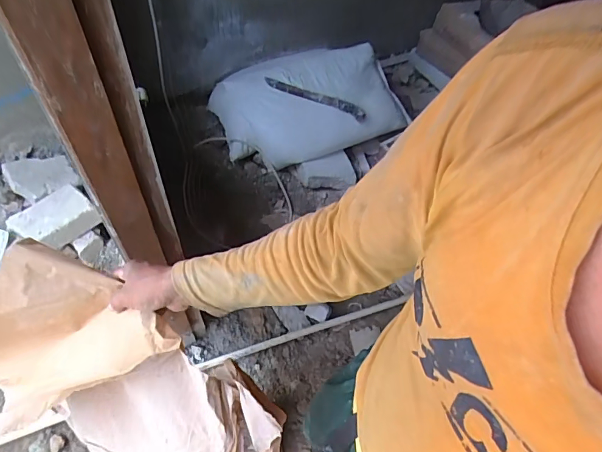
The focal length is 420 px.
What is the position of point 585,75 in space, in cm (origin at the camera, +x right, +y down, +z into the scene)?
(13.6, -7.2, 20.5)

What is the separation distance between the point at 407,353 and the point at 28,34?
0.469 m

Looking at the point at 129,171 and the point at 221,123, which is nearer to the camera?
the point at 129,171

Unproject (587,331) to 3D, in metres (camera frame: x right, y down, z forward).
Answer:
(0.129, 0.048, 0.190)

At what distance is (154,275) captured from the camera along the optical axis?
49.7 cm

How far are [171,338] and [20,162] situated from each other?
1386 mm

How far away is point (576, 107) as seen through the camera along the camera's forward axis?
0.673ft

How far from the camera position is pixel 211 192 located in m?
1.568

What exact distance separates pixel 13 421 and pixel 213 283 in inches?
13.28

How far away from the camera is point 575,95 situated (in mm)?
206

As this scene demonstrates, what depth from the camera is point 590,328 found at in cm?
18.9

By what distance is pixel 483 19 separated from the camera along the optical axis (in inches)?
77.40

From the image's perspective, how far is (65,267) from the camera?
521mm

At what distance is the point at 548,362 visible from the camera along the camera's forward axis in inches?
8.00

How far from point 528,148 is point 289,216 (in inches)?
53.73

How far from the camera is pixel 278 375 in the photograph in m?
1.255

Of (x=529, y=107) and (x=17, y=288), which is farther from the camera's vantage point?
(x=17, y=288)

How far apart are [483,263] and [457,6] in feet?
6.416

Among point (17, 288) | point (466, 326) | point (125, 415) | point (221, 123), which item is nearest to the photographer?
point (466, 326)

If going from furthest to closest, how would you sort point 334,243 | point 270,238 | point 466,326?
point 270,238
point 334,243
point 466,326

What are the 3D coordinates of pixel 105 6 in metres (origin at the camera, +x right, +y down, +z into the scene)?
(-0.203, -0.228, 0.449)

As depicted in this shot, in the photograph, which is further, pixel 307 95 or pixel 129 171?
pixel 307 95

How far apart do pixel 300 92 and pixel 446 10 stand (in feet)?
2.692
